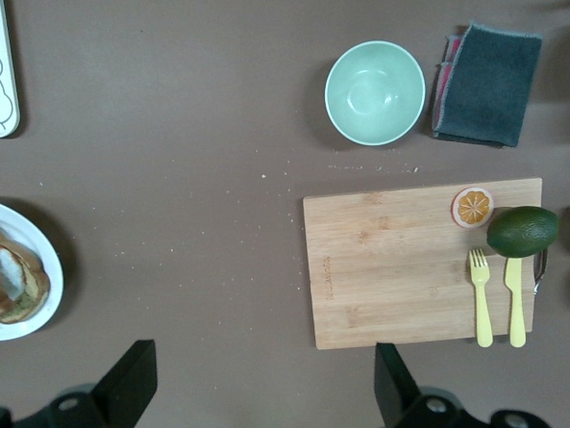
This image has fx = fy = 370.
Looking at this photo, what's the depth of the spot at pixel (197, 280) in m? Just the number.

0.563

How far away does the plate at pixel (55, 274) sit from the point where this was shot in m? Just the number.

0.538

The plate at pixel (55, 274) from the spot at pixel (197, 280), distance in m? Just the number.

0.201

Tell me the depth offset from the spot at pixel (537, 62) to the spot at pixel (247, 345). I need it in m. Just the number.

0.111

